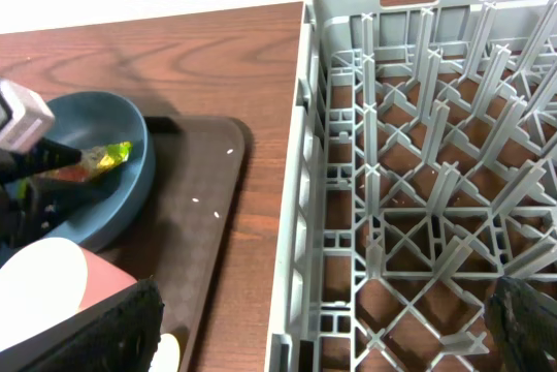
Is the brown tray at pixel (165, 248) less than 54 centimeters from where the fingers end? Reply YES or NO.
YES.

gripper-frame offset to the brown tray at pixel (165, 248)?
Left 15.1 centimeters; down 12.0 centimeters; forward 19.7 centimeters.

